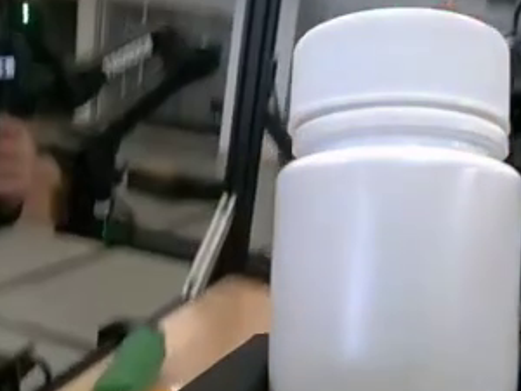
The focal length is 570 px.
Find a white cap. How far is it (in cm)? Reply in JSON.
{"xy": [398, 56], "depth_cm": 8.4}
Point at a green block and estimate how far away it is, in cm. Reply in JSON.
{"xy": [132, 372], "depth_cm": 42.1}
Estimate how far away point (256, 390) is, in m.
0.083
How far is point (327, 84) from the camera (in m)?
0.087
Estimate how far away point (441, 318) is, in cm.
8.1
